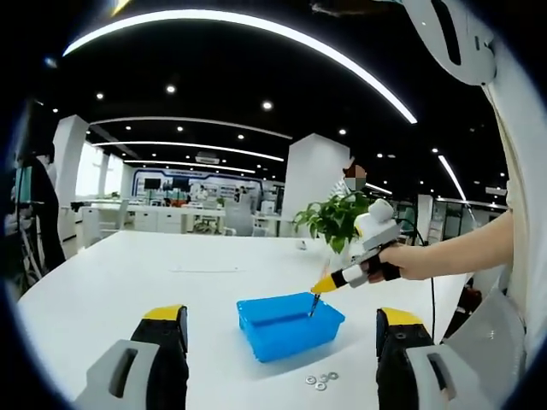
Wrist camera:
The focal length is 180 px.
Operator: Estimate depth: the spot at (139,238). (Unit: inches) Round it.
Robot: Approximately 28 inches
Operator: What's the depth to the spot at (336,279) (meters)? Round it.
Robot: Approximately 0.28 meters
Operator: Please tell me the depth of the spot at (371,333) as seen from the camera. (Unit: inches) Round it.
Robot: Approximately 11 inches
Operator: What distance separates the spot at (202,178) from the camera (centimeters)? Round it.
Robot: Approximately 473 centimeters
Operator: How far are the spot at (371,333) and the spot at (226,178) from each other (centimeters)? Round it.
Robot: Approximately 518 centimeters
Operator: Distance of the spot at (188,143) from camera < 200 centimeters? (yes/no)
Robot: No
